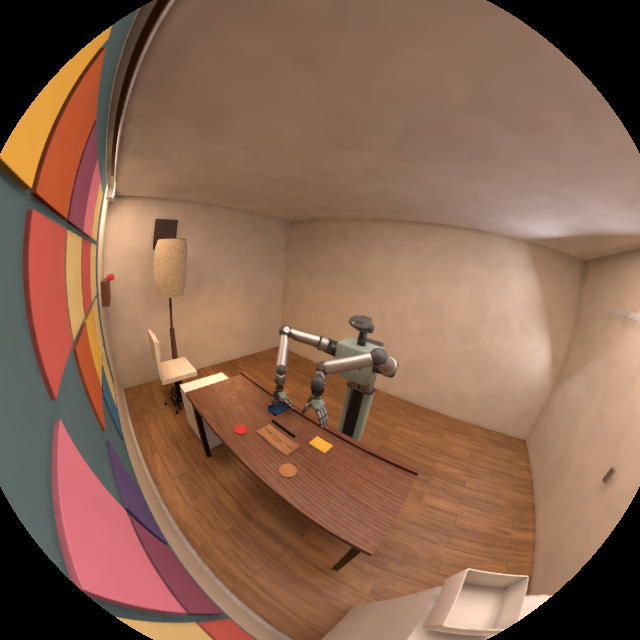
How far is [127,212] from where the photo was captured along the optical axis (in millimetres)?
1755

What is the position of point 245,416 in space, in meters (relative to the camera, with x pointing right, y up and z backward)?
(-0.532, -0.689, -1.388)

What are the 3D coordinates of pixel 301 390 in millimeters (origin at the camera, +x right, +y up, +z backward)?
(-279, -1065, -3162)

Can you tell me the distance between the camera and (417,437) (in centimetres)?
227.1

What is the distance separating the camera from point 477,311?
2328 millimetres

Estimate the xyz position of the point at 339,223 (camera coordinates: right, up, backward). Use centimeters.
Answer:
(32.9, 162.7, -341.5)

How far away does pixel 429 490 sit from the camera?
4.839 feet

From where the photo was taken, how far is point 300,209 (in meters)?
3.031

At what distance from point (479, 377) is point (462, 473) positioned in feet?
4.387

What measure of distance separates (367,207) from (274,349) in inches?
129.87

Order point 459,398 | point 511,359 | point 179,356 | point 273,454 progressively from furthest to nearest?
point 179,356
point 459,398
point 511,359
point 273,454

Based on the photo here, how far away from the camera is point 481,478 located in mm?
1470

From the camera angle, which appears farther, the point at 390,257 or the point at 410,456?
the point at 390,257

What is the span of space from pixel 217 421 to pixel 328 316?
9.167 feet

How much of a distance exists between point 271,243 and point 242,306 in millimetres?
1296

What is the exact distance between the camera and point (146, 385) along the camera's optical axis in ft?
7.972

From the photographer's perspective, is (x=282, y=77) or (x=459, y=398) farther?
(x=459, y=398)

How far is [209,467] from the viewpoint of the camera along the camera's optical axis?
60.80 inches

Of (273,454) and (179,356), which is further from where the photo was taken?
(179,356)

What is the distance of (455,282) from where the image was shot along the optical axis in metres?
2.468

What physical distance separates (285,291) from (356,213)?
85.87 inches

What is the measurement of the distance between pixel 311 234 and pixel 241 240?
1277mm

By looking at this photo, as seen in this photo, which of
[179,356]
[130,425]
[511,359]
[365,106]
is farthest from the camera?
[179,356]
